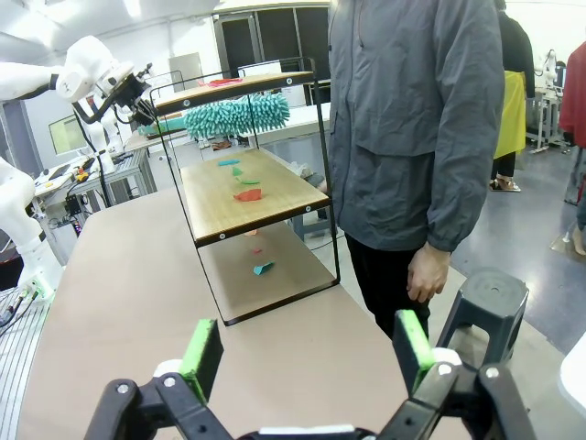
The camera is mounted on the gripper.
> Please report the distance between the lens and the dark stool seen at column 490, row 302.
95.7 cm
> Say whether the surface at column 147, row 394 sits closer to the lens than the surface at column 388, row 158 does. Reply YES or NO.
YES
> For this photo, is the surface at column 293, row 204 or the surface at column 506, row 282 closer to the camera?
the surface at column 293, row 204
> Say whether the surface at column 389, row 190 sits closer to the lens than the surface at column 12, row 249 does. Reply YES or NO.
YES
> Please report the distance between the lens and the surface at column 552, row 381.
92.5 cm
